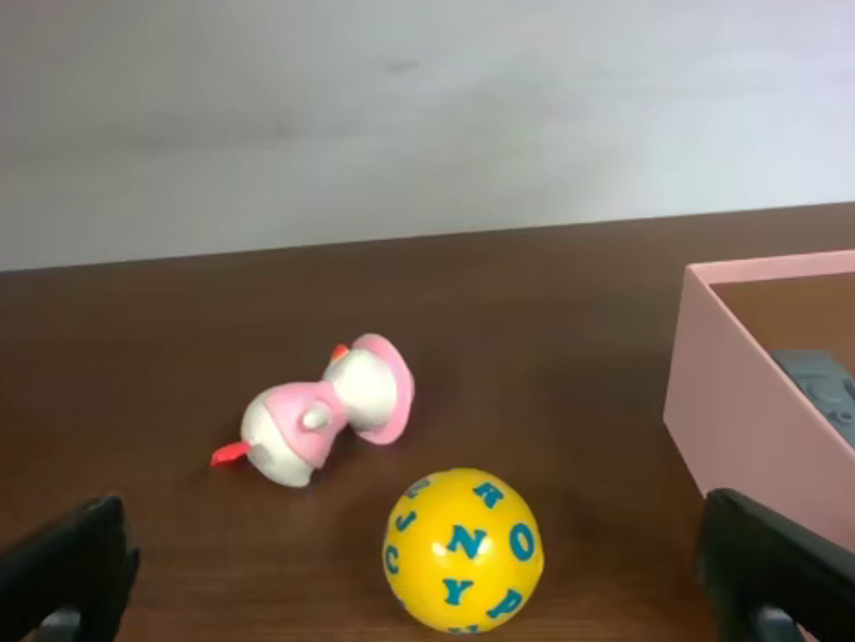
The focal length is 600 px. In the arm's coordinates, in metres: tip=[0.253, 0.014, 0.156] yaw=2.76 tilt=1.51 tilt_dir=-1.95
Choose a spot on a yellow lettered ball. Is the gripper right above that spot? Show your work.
Yellow lettered ball: at (463, 545)
Going straight down, the gripper lands: below the image
Gap right in the image ≈ 0.005 m
Gap up in the image ≈ 0.086 m
Image right, in the arm's axes = (cos(yaw), sin(yaw)) = (cos(2.76), sin(2.76)) = (-0.928, 0.372)
Image up, in the arm's axes = (-sin(yaw), cos(yaw)) = (-0.372, -0.928)
Move = gap right × image right + gap up × image up = 0.005 × (-0.928, 0.372) + 0.086 × (-0.372, -0.928) = (-0.037, -0.078) m
Goal = tip + move = (0.253, 0.014) + (-0.037, -0.078) = (0.216, -0.064) m
Length of the move = √((-0.037)² + (-0.078)²) = 0.086 m
Lined up (within 0.02 m)? 0.086 ≥ 0.02, so no
